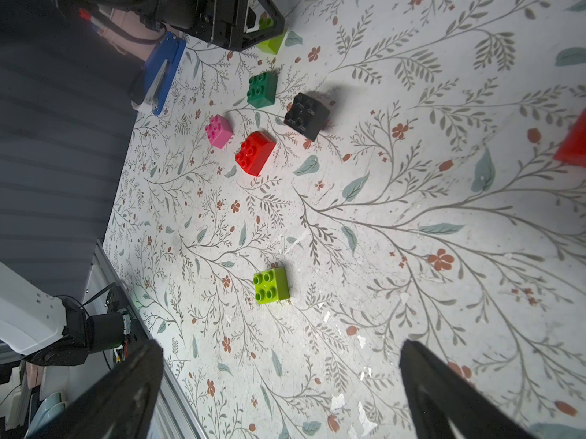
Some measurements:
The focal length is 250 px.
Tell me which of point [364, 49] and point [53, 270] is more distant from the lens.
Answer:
point [53, 270]
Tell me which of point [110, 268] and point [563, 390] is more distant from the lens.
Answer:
point [110, 268]
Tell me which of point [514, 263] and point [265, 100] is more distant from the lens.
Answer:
point [265, 100]
